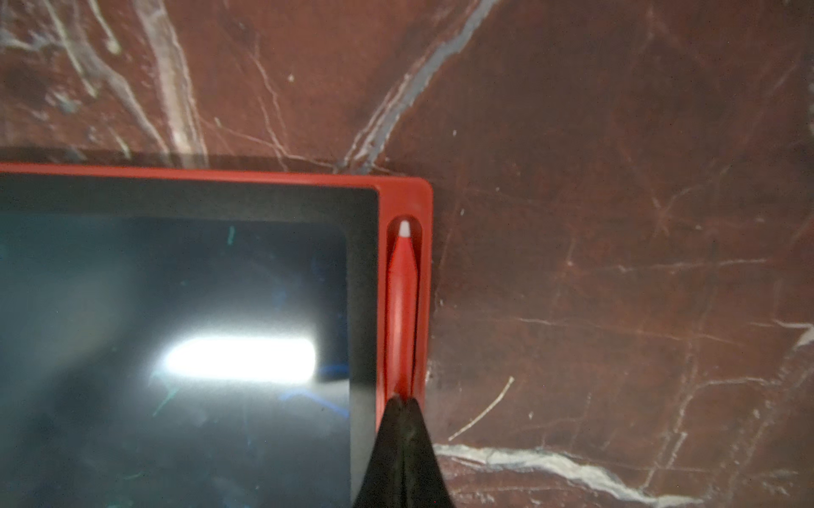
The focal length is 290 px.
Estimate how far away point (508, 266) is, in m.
0.091
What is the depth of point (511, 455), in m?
0.113
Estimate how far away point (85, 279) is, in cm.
8.3
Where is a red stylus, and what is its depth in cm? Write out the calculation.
Location: (402, 308)
Endpoints: (397, 393), (405, 220)
Size in pixels = √((405 − 397)² + (393 − 220)²) = 173 px
Physical size ≈ 5.2 cm
Distance from the camera = focal length × physical size ÷ size in pixels = 290 × 5.2 ÷ 173 = 8.7 cm
